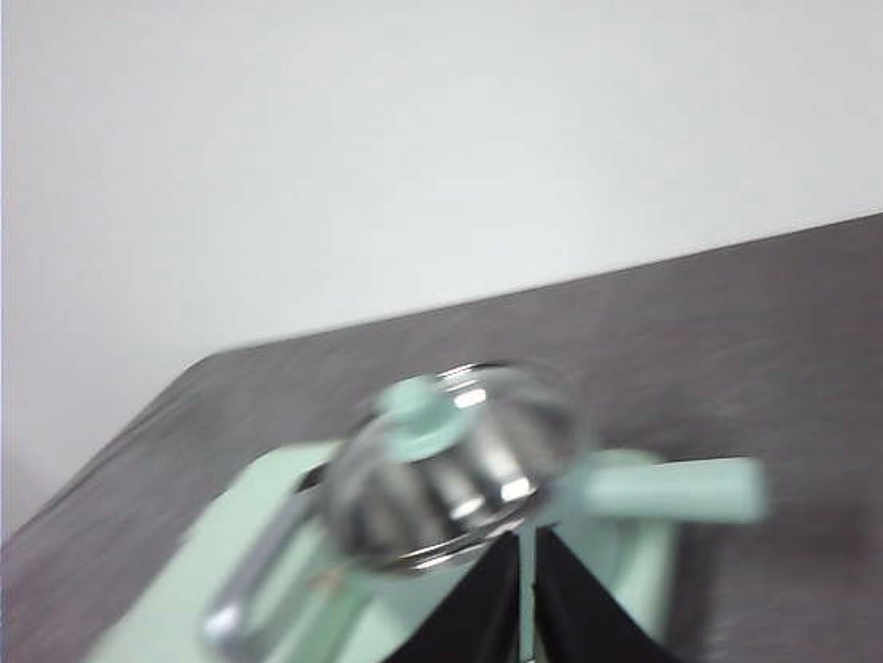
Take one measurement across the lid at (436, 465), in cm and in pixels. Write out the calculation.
True size ≈ 15.0 cm
Opposite edges: (326, 510), (576, 410)
Size in pixels = √((576 - 326)² + (510 - 410)²) = 269 px
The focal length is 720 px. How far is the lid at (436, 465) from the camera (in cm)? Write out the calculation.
Distance from the camera = focal length × true size / size in pixels = 720 × 15.0 / 269 = 40.1 cm
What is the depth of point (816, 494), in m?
0.46
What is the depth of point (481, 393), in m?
0.44
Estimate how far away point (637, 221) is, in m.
0.79
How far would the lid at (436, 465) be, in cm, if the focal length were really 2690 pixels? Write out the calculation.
Distance from the camera = focal length × true size / size in pixels = 2690 × 15.0 / 269 = 150.0 cm
